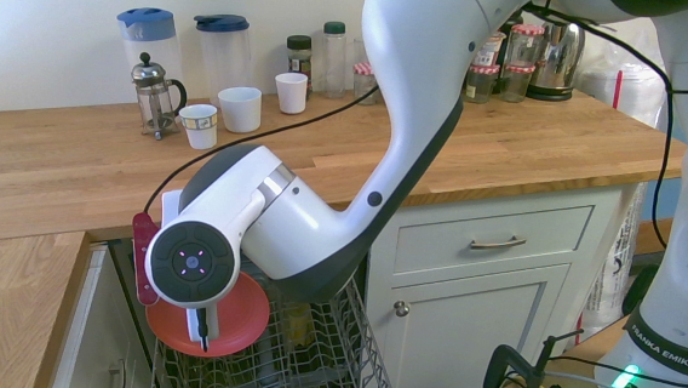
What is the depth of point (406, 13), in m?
0.37
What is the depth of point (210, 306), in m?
0.57
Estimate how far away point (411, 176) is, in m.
0.43
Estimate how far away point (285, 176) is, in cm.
45.9
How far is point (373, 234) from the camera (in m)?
0.46
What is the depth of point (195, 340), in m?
0.58
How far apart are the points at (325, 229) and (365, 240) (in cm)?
4.0
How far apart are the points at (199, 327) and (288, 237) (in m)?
0.18
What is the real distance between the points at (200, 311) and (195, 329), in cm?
2.2
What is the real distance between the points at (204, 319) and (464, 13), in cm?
41.4
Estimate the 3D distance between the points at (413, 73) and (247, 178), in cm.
17.1
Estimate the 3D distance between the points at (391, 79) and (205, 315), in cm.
34.0
